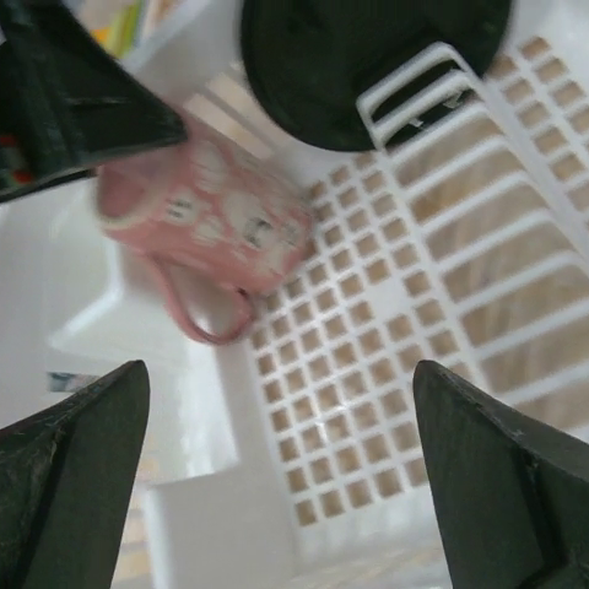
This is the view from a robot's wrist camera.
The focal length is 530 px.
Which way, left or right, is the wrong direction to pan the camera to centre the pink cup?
right
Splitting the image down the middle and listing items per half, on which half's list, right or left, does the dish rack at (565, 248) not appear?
left
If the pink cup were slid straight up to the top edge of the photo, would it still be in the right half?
no
